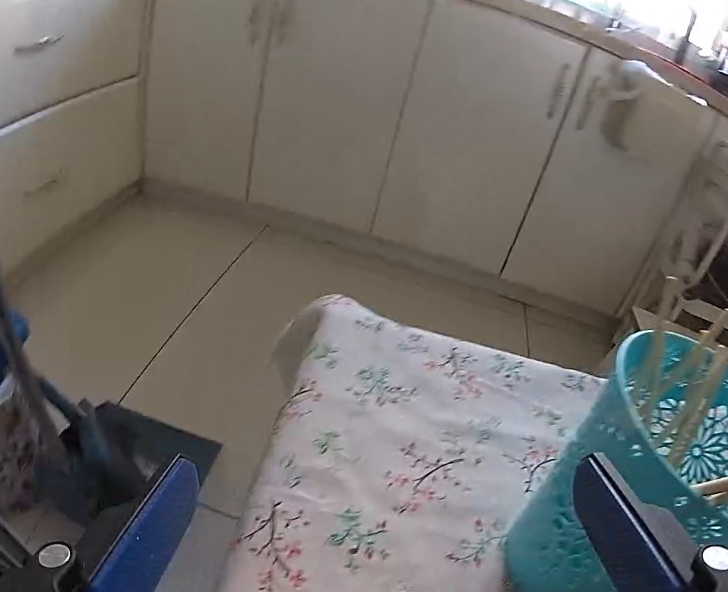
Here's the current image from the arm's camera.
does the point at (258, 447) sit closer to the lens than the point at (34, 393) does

No

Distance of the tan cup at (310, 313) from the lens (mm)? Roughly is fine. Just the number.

No tan cup visible

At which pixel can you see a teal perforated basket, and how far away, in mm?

(678, 479), 140 mm

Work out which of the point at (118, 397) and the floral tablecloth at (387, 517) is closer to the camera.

floral tablecloth at (387, 517)

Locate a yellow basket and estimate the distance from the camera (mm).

Not in this picture

